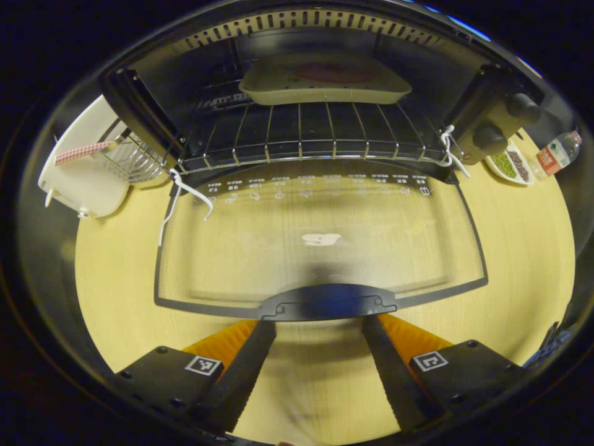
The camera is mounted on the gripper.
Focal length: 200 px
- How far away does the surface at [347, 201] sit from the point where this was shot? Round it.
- roughly 7 inches
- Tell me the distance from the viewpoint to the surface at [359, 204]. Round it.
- roughly 7 inches
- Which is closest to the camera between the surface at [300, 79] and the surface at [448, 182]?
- the surface at [448, 182]
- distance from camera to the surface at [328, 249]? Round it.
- roughly 6 inches
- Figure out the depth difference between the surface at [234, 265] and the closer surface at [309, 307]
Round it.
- roughly 2 inches
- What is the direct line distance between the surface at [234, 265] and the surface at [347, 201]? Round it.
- roughly 5 inches
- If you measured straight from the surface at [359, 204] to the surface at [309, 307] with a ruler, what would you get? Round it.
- roughly 4 inches
